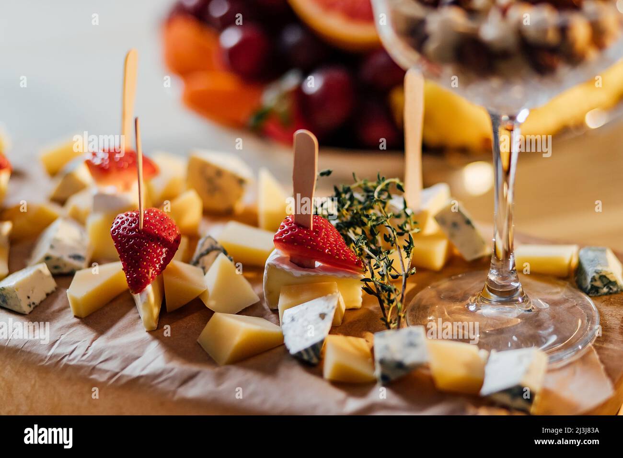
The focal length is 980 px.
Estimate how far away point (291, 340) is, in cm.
34.6
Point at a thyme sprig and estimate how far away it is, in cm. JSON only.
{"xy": [377, 238], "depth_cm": 37.4}
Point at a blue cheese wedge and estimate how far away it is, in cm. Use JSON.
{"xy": [309, 327], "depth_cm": 34.4}
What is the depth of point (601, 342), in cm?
34.5
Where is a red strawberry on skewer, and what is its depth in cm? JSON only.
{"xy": [316, 244], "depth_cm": 35.5}
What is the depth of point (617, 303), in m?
0.37
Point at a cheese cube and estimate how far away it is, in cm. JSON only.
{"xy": [305, 276], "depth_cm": 36.1}
